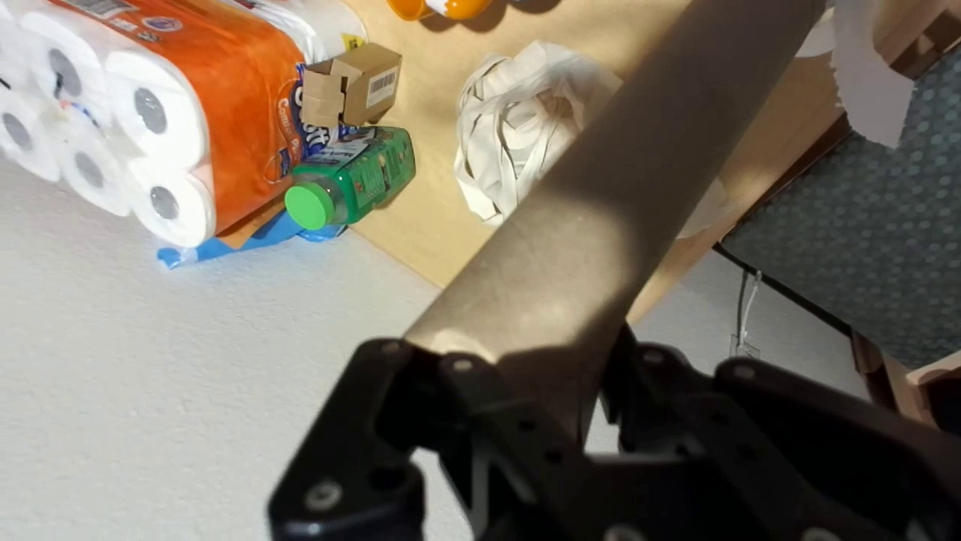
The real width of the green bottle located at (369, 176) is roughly 0.101 m.
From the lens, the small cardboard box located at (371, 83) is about 0.686 m away.
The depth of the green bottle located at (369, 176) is 0.699 m.
